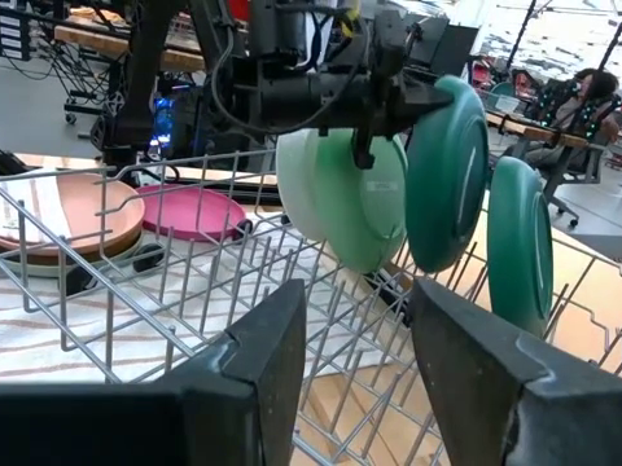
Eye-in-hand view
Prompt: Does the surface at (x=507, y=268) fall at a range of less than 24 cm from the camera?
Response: no

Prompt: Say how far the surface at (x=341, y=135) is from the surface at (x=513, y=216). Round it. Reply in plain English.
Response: approx 23 cm

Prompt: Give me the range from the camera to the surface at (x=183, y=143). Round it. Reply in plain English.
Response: Maybe 320 cm.

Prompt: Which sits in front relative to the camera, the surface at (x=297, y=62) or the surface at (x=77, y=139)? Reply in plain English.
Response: the surface at (x=297, y=62)

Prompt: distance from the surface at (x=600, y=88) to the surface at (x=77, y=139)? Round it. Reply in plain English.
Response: Looks like 436 cm.

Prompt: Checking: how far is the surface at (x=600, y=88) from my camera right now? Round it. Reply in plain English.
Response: About 351 cm.

